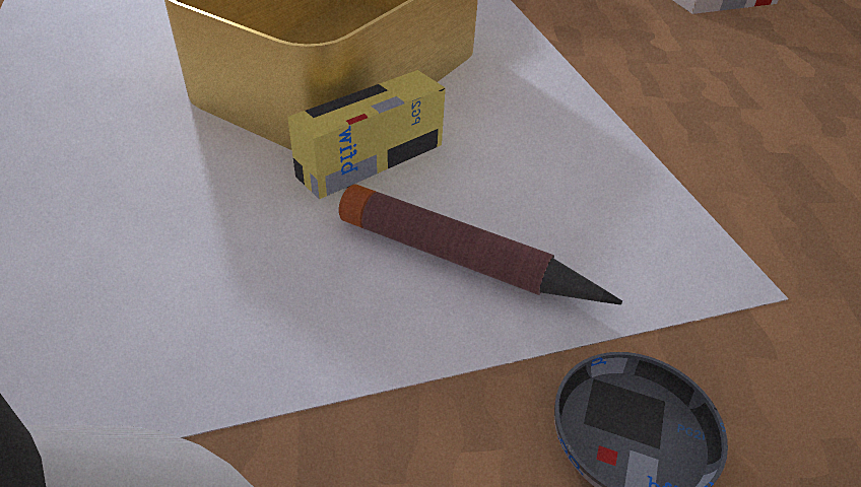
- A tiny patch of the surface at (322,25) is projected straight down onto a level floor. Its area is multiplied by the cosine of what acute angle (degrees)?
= 0
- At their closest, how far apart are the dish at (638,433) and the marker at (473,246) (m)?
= 0.02
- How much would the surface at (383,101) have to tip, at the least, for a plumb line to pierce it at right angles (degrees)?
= 0
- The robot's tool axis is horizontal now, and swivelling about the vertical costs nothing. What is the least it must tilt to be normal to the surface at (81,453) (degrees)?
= 31
